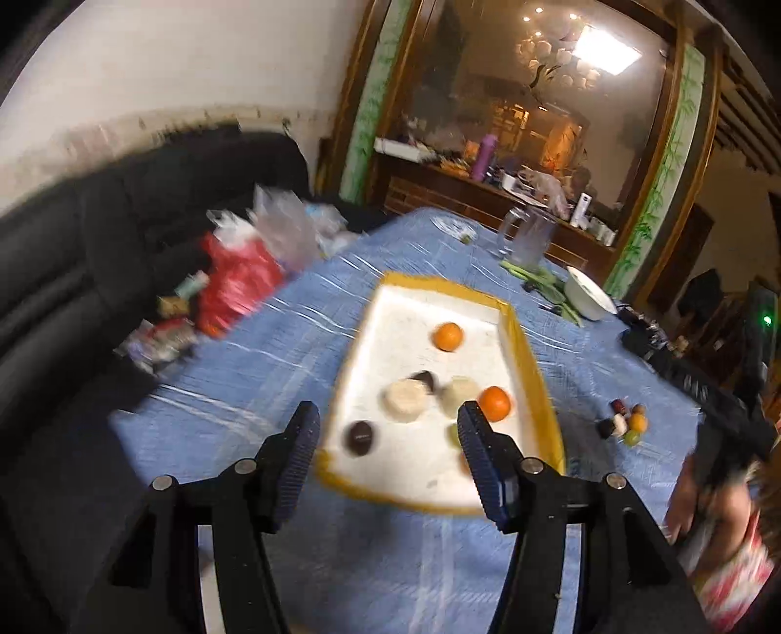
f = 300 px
Find a dark fruit and give the pixel. column 360, row 438
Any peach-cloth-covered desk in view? No.
Locate an orange with one point. column 448, row 337
Give me the depth of the yellow-rimmed white tray. A rough figure will do. Write numbers in words. Thirty centimetres.
Point to the blue desk. column 254, row 371
